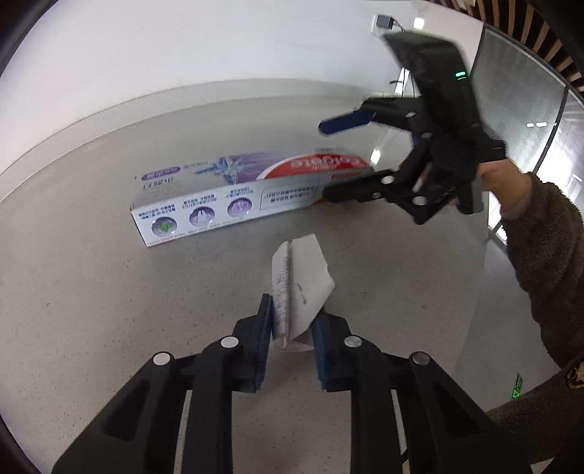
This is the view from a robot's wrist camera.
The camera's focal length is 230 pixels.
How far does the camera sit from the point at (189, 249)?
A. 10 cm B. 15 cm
B
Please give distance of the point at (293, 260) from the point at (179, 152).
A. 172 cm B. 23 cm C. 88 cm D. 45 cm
B
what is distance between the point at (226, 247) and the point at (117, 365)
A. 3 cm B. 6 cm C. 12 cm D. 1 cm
C
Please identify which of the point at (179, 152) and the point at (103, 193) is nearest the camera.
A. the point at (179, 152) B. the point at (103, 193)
B
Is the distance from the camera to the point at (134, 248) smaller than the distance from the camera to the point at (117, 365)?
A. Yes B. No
B
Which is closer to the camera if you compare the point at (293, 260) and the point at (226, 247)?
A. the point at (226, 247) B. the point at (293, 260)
B
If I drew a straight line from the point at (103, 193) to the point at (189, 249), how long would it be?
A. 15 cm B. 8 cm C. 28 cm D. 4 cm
A
